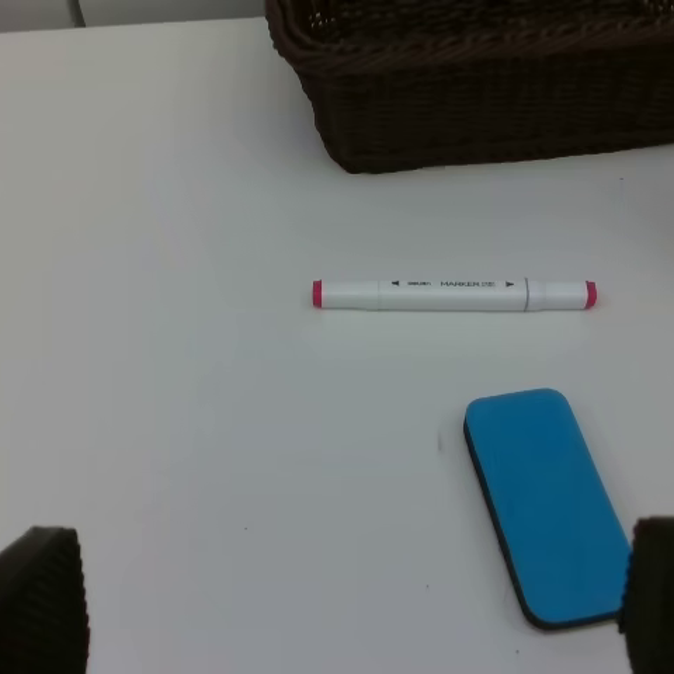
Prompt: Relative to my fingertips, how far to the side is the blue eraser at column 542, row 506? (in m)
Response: Right by 0.090 m.

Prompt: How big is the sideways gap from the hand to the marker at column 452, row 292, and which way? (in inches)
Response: Right by 2.5 in.

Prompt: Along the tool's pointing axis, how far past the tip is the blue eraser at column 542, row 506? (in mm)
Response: 210 mm.

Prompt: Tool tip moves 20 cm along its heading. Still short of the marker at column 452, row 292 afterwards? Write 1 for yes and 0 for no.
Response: 1

